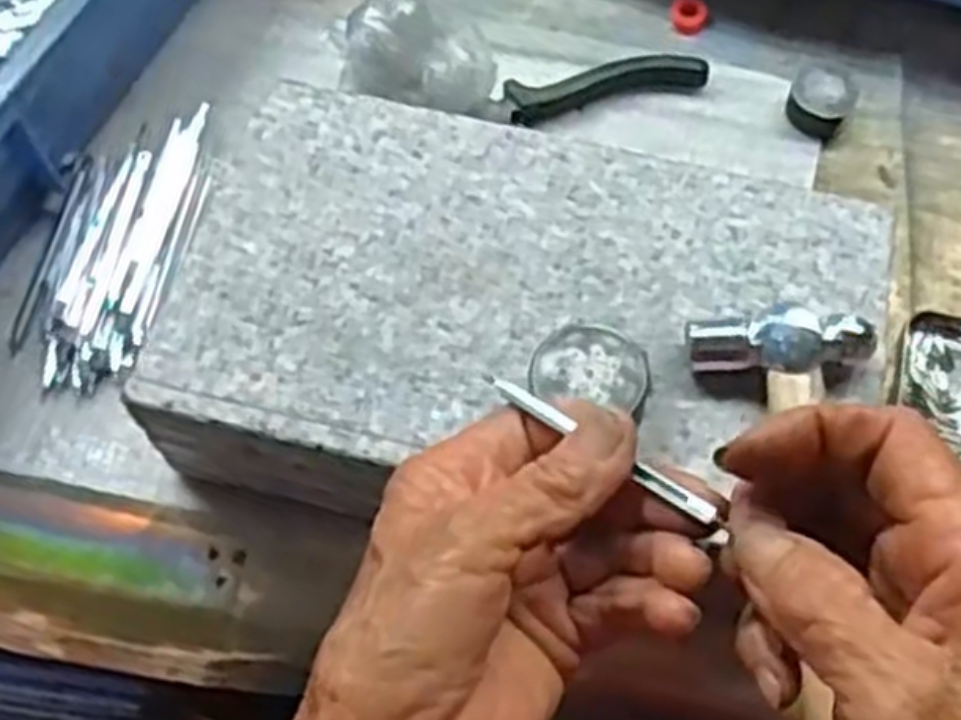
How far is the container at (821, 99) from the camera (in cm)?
52.8
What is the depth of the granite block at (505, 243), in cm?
42.9
